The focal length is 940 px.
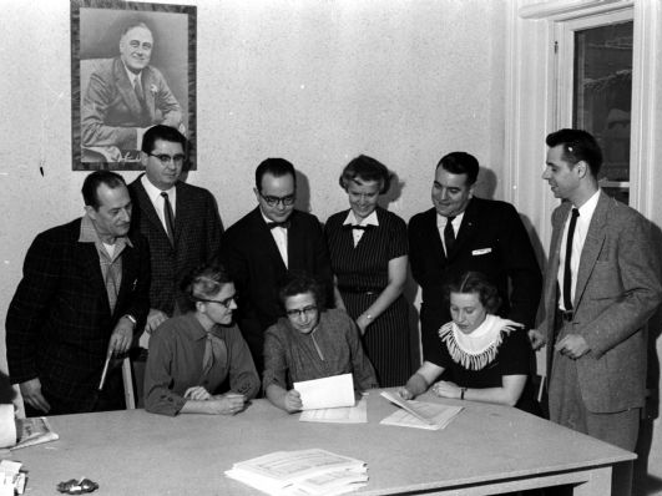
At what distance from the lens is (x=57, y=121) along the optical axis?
4.25m

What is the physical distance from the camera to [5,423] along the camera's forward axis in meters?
2.77

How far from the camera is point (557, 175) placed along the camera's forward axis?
3673mm

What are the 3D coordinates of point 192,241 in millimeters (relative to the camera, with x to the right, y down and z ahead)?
(-604, -30, 4121)

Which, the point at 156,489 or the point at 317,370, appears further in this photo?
the point at 317,370

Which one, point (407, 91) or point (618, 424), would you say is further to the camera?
point (407, 91)

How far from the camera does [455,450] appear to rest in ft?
9.26

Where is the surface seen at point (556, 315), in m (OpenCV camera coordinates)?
(0.93, 0.28, 3.89)

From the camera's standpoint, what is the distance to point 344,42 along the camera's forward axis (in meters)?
4.84

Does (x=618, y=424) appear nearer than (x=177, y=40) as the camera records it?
Yes

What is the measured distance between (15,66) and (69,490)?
237cm

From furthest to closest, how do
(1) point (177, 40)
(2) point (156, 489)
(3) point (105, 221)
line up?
(1) point (177, 40), (3) point (105, 221), (2) point (156, 489)

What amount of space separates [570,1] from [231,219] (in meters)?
1.96

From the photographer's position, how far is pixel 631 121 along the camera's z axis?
4244mm

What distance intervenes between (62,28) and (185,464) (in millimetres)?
2377

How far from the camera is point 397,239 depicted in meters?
4.27

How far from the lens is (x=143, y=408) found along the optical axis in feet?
11.0

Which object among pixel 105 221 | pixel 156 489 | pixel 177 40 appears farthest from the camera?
pixel 177 40

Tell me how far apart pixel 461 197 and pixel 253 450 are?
1.74 metres

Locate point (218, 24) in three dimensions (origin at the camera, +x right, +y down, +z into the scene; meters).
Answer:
(-0.54, -1.07, 4.53)

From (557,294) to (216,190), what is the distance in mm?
1739

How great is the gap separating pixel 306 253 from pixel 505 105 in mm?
1740

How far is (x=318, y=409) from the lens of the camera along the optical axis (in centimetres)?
328
